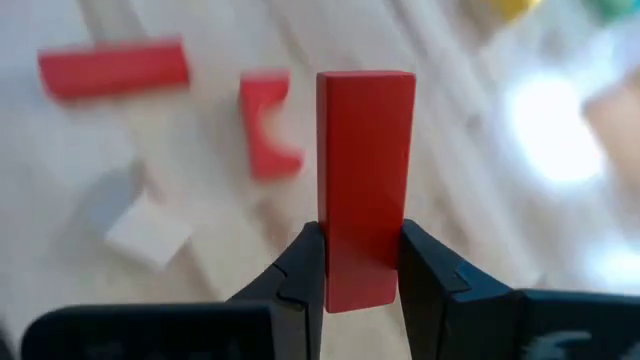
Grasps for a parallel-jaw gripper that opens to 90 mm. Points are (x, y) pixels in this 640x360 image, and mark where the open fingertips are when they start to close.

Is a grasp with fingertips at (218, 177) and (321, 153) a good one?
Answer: Yes

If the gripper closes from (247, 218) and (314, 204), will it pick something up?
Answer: No

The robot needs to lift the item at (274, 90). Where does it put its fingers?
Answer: [[226, 136], [279, 132]]

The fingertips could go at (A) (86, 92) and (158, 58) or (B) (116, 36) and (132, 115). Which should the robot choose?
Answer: B

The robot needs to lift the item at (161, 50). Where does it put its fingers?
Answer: [[116, 40], [131, 110]]

